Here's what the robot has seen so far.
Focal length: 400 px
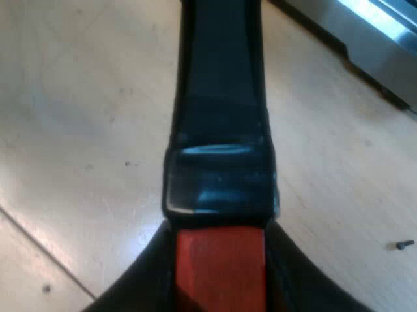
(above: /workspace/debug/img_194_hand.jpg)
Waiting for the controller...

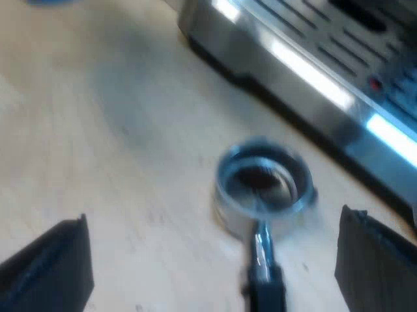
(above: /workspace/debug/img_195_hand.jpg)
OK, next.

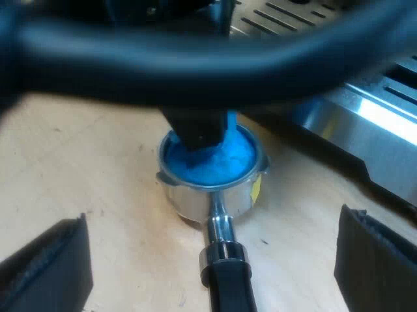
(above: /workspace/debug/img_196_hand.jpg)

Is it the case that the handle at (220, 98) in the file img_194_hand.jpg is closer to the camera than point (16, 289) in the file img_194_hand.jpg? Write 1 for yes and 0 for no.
1
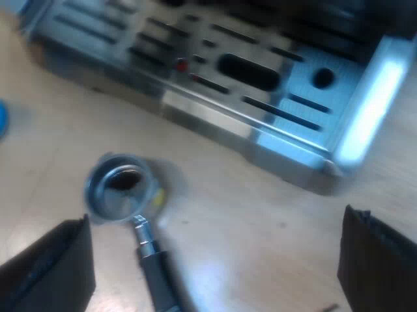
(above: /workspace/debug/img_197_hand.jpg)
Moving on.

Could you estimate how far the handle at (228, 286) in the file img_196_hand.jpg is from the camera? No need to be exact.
19 cm
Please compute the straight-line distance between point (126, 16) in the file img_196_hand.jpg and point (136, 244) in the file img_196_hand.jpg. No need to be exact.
15 cm
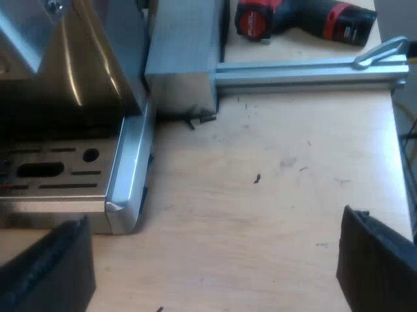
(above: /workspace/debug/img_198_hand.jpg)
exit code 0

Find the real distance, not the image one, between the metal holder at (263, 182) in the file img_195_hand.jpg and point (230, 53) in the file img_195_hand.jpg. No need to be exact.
11 cm
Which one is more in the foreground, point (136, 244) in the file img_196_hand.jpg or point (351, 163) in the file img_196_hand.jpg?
point (136, 244) in the file img_196_hand.jpg
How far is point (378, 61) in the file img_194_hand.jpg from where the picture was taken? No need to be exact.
29 cm
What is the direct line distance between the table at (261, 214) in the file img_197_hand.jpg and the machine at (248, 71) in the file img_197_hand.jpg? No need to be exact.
13 cm
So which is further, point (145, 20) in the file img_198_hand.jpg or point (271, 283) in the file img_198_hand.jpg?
point (145, 20) in the file img_198_hand.jpg
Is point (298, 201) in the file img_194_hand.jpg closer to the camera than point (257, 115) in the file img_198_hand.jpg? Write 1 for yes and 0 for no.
1
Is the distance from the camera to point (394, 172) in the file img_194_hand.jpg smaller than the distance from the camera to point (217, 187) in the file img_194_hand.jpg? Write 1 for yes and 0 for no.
0
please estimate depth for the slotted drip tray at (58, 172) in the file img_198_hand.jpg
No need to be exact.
46 cm
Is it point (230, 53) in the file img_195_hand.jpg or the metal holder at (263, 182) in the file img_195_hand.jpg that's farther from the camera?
point (230, 53) in the file img_195_hand.jpg
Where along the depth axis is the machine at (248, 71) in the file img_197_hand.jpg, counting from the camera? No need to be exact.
33 cm
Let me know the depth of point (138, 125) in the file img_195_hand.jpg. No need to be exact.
30 cm
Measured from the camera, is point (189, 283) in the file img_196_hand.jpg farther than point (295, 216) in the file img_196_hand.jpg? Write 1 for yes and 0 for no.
0
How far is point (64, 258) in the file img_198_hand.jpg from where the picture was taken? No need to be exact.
9 cm
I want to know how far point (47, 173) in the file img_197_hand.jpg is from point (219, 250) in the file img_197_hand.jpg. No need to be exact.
19 cm
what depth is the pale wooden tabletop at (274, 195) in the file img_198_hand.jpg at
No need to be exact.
47 cm
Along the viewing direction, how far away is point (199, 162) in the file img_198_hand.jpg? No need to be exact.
50 cm
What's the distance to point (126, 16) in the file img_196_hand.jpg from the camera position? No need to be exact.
12 cm
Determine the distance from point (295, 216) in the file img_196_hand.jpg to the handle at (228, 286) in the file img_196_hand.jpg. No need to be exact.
8 cm
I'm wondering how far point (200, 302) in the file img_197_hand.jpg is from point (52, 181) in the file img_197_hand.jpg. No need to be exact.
18 cm
